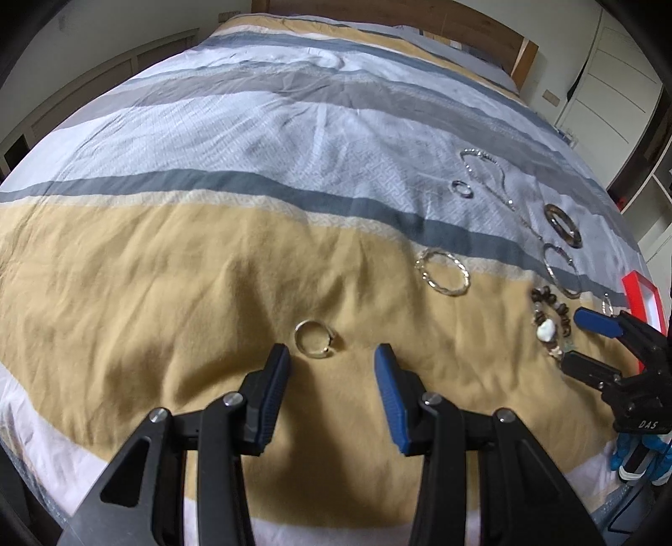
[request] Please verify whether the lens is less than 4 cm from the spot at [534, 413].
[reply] No.
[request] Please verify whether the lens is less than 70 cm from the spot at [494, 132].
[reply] Yes.
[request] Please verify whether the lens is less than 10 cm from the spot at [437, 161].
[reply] No.
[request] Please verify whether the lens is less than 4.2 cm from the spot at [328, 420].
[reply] No.
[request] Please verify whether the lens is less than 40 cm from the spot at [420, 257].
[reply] Yes.
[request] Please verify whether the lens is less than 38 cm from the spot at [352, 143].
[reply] Yes.
